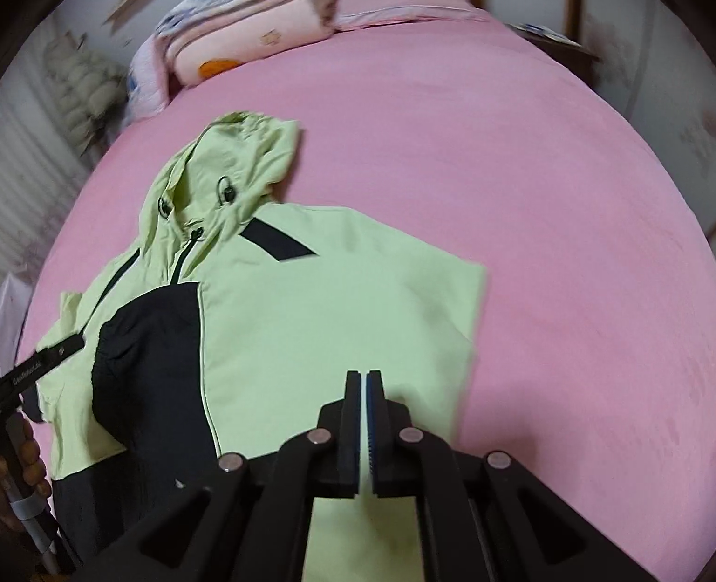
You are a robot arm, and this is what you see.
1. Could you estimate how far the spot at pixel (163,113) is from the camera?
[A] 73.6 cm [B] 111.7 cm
A
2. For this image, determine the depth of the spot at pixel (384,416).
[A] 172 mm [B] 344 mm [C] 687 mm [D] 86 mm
D
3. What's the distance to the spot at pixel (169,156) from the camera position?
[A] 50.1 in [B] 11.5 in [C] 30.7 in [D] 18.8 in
D
